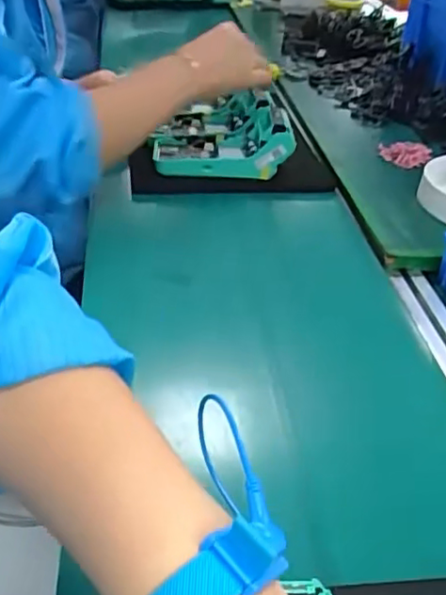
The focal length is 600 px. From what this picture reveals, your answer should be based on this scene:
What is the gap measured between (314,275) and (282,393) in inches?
7.58

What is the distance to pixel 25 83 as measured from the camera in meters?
0.541

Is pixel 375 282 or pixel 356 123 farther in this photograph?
pixel 356 123

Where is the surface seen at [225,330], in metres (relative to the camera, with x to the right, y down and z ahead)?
(0.003, 0.050, 0.848)

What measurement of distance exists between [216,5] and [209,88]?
0.890 metres

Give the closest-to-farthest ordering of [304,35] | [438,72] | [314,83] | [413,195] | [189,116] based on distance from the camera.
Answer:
1. [413,195]
2. [189,116]
3. [438,72]
4. [314,83]
5. [304,35]

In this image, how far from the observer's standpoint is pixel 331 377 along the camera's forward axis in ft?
2.768

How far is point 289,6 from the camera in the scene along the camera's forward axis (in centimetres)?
152.9

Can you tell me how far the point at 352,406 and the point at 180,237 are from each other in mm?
338

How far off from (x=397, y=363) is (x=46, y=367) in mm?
636

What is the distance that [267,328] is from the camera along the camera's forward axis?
0.843m

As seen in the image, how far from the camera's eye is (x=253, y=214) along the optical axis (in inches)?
29.37

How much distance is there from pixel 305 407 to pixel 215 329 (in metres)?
0.174

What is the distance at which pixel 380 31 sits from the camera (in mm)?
1121

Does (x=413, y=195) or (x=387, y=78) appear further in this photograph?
(x=387, y=78)

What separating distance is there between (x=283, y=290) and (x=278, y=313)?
1.47 inches

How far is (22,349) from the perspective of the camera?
25.3 centimetres

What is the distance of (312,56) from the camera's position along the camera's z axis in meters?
1.104

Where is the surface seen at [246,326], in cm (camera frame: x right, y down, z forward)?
(3.4, 4.3, 84.4)

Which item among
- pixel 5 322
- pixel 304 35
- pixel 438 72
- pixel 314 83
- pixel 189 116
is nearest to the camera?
pixel 5 322

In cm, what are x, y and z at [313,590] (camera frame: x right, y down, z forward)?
(4.2, 13.5, 26.6)

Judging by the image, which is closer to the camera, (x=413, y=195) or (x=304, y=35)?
(x=413, y=195)

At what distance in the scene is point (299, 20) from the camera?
4.024 feet
